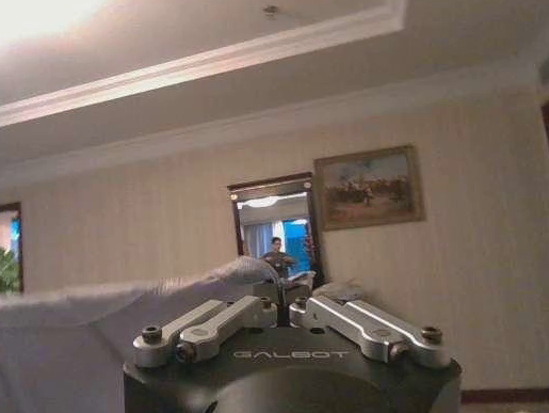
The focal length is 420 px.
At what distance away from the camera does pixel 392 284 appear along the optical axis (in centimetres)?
341.9

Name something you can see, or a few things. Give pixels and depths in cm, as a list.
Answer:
- framed painting (369, 187): 351.6 cm

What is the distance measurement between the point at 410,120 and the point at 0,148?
375.5 cm

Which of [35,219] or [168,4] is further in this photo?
[35,219]

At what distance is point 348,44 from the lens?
2.697 m

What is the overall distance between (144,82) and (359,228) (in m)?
2.044

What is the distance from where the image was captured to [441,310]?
3.319 metres

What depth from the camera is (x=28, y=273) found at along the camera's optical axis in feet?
13.911

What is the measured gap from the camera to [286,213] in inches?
142.40

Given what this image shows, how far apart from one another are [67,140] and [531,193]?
3.978 m

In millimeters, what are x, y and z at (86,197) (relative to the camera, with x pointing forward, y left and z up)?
(4166, 1913, 87)

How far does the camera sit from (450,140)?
3403 millimetres

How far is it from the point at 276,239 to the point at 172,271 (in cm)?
103.8

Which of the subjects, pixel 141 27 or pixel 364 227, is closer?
pixel 141 27

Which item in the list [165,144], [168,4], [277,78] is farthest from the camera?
[165,144]

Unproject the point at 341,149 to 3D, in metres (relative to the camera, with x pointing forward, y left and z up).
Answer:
(3.602, -0.573, 0.487)

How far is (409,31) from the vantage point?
104.24 inches

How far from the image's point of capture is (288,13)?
2446 millimetres
